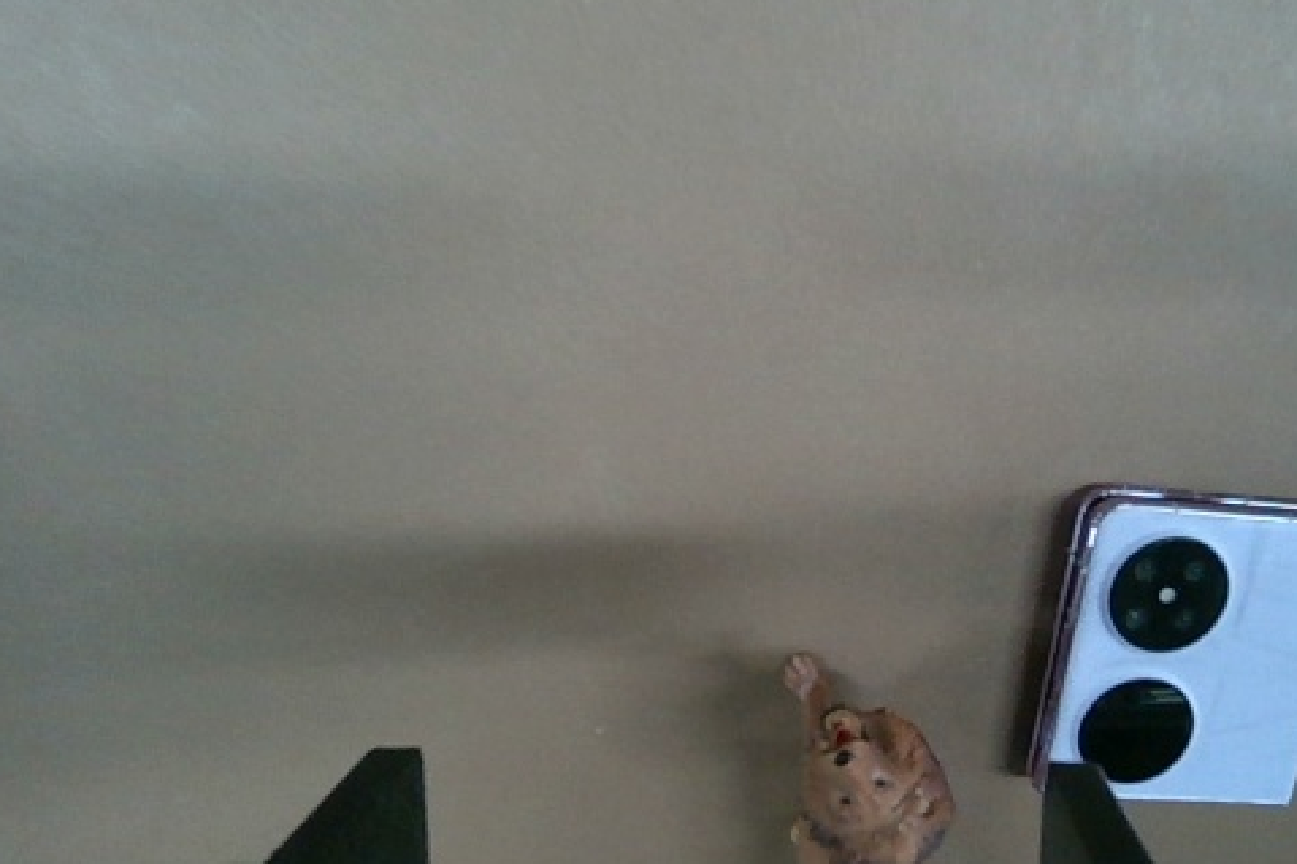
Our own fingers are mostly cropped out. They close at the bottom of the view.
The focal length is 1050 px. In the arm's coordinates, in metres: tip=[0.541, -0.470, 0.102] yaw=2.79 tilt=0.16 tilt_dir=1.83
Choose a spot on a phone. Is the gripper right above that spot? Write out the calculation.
Phone: at (1200, 602)
Where the gripper would land: (722, 581)
Offset right in the picture ~ 0.120 m
Offset up in the picture ~ -0.007 m
Picture right, in the arm's axes = (cos(yaw), sin(yaw)) = (cos(2.79), sin(2.79)) = (-0.939, 0.344)
Picture up, in the arm's axes = (-sin(yaw), cos(yaw)) = (-0.344, -0.939)
Move = offset right * picture right + offset up * picture up = 0.120 * (-0.939, 0.344) + (-0.007) * (-0.344, -0.939) = (-0.110, 0.048) m
Goal = tip + move = (0.541, -0.470) + (-0.110, 0.048) = (0.431, -0.422) m
Distance to move = sqrt((-0.110)**2 + 0.048**2) = 0.120 m
Lined up (within 0.02 m)? 0.120 >= 0.02, so no
